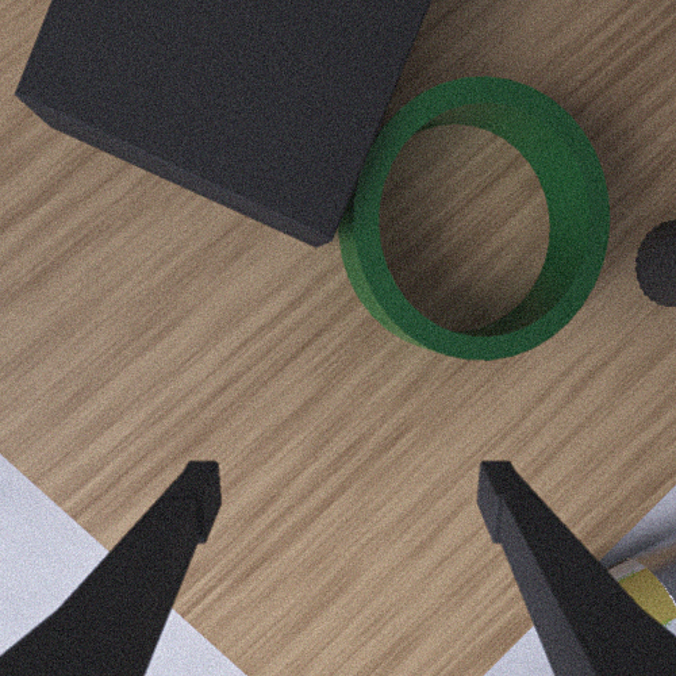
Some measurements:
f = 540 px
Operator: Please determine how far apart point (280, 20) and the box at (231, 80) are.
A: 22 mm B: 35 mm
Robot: A: 22 mm
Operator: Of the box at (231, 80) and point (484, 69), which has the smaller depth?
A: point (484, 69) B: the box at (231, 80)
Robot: B: the box at (231, 80)
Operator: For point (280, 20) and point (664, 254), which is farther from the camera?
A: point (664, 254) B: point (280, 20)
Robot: A: point (664, 254)
